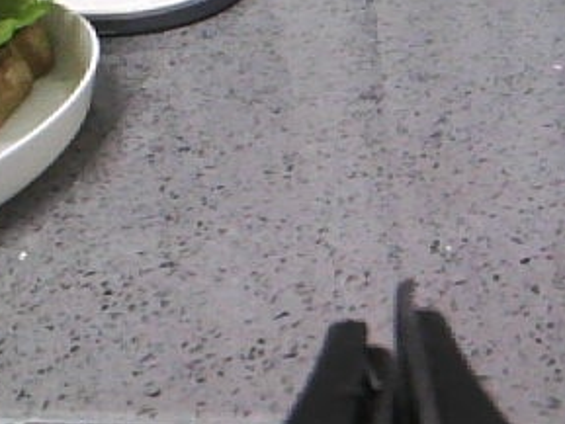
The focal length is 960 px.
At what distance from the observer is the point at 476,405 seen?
0.09 metres

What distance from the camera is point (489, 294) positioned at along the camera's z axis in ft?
0.76

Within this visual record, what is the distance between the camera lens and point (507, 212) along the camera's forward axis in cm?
25.7

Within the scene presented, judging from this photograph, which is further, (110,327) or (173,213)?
(173,213)

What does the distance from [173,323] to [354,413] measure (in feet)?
0.49

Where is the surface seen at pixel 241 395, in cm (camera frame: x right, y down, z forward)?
(-0.9, 4.0, 21.5)

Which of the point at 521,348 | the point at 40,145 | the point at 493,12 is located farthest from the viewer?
the point at 493,12

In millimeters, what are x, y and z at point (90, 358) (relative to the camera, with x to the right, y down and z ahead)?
(-44, 33, 233)

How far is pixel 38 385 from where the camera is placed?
228mm

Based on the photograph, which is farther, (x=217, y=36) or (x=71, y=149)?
(x=217, y=36)

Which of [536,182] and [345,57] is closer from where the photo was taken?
[536,182]

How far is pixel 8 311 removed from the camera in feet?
0.83

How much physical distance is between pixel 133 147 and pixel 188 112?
0.03 m

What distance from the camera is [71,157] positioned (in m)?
0.31

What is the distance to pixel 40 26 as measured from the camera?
13.87 inches

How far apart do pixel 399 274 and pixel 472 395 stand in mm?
148

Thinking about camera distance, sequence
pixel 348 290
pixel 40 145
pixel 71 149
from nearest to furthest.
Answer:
pixel 348 290 < pixel 40 145 < pixel 71 149

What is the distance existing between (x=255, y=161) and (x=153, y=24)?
0.381ft

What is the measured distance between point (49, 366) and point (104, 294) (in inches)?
1.02

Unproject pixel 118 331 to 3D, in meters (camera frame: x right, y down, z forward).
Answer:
(-0.039, 0.028, 0.239)

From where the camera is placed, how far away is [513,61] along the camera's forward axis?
33.0cm

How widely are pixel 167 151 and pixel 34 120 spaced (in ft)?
0.16

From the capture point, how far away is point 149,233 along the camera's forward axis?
27.2 centimetres
